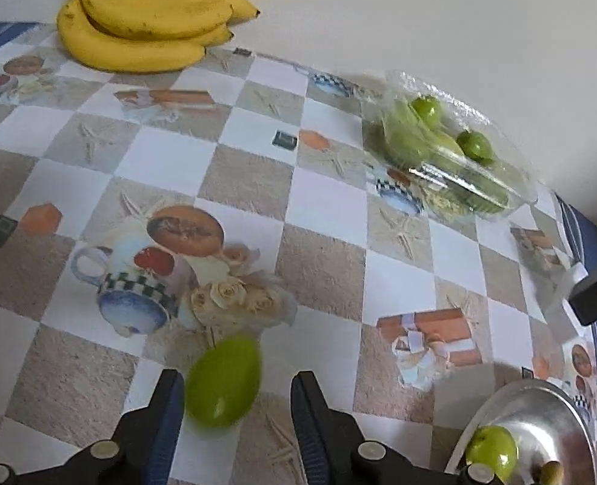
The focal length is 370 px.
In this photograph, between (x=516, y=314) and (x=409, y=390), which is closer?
(x=409, y=390)

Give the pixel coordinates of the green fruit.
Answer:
(224, 389)

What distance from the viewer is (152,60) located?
0.327 m

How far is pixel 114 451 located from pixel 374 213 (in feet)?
0.927

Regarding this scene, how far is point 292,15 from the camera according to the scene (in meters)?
0.389

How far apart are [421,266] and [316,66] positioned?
28.8cm

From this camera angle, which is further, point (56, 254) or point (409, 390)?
point (409, 390)

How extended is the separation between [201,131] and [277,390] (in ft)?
0.728

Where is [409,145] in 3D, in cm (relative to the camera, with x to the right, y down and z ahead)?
(10.9, -9.4, 34.2)

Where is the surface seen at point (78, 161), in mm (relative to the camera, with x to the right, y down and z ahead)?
(-169, -68, 251)

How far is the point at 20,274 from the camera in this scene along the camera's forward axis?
0.190 meters

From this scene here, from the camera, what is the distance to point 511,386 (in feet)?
0.759

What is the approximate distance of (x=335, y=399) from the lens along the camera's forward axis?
0.218m

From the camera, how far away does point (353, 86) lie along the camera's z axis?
44.2 centimetres

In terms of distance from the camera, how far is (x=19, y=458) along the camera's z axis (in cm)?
13.3

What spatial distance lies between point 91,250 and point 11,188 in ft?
0.309

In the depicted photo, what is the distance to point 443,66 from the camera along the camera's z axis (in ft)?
1.361

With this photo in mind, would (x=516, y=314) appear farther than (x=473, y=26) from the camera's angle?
No
